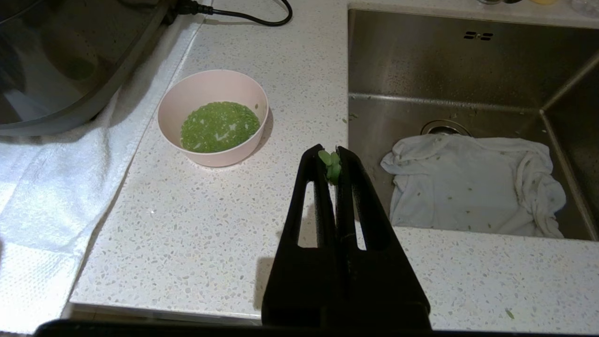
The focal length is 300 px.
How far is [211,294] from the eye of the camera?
10.87 inches

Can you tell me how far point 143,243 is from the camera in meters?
0.298

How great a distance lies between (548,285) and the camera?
0.948ft

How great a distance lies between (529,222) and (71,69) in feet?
2.220

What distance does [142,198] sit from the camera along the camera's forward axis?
320 millimetres

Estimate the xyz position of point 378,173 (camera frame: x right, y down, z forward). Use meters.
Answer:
(0.148, 0.009, 0.573)

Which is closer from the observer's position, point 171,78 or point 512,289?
point 512,289

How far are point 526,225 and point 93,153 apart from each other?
2.145 ft

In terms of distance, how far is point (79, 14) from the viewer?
10.48 inches

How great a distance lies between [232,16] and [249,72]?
0.386 feet

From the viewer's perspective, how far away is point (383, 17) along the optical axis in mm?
514

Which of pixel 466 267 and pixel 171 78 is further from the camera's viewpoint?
pixel 171 78

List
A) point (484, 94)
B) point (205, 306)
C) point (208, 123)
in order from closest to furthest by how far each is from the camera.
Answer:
point (205, 306), point (208, 123), point (484, 94)

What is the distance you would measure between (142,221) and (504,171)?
23.15 inches

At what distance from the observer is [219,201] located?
32.0 cm

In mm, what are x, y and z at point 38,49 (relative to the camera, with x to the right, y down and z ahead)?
(-213, -97, 248)

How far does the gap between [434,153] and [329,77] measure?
0.908 feet

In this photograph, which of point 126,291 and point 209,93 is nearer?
point 126,291

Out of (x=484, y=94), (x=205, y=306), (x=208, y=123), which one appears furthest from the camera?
(x=484, y=94)

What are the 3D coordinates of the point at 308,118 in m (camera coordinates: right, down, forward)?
(0.011, -0.061, 0.371)

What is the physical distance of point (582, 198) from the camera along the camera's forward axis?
52.9 cm

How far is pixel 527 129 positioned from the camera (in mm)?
603

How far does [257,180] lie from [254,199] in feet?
0.071
